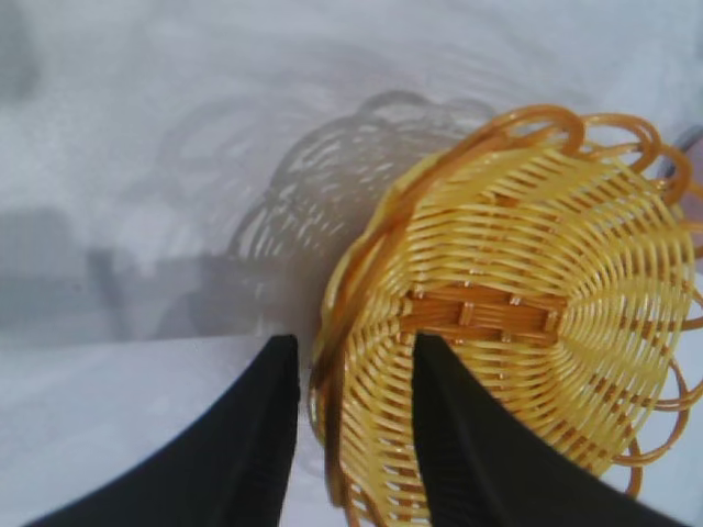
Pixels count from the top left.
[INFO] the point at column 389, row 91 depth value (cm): 19.9
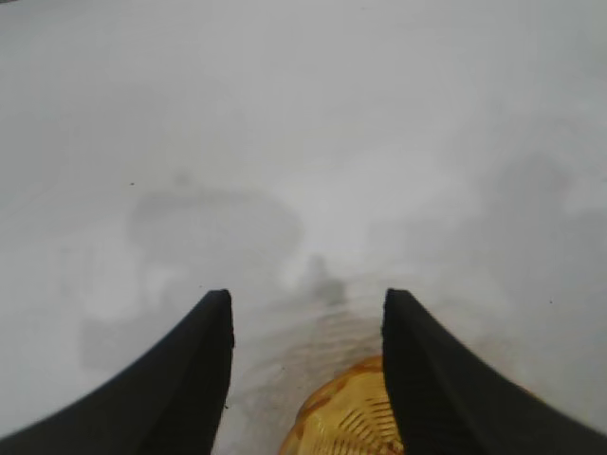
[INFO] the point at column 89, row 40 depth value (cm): 28.7
